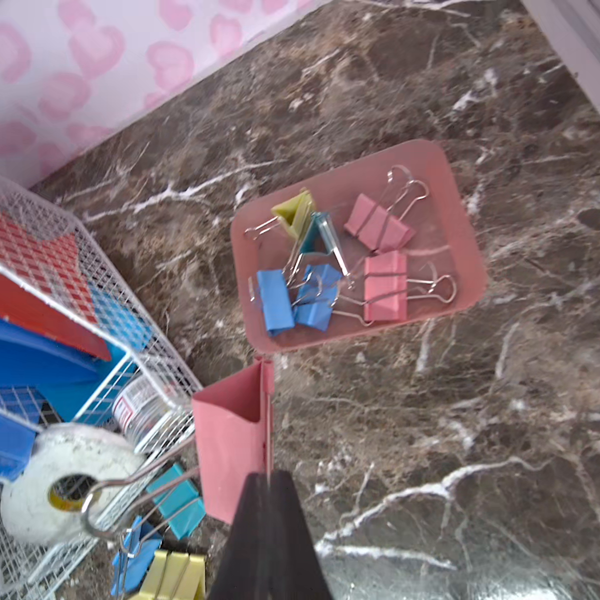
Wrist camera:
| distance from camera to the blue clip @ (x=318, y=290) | 28.6 centimeters. |
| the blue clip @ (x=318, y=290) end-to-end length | 5.2 centimeters. |
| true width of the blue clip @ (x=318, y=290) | 3.1 centimeters. |
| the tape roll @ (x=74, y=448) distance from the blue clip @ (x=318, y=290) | 23.6 centimeters. |
